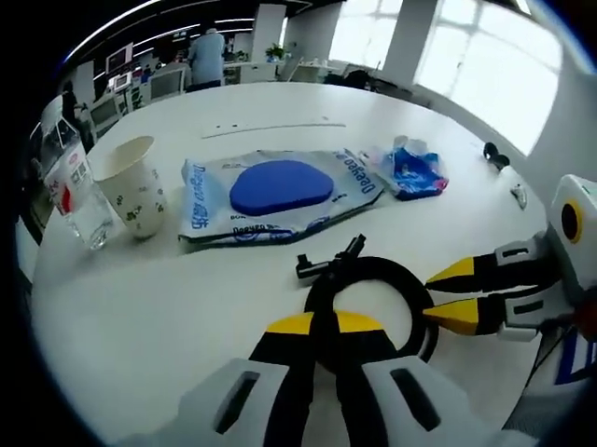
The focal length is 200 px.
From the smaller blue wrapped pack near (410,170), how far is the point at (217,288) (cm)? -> 29.2 cm
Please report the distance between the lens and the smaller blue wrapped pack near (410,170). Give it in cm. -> 27.0 cm
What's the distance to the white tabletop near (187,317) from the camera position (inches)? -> 4.4 in
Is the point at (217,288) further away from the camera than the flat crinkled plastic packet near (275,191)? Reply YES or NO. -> NO
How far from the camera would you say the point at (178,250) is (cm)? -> 14.3 cm
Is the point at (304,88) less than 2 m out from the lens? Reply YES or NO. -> YES
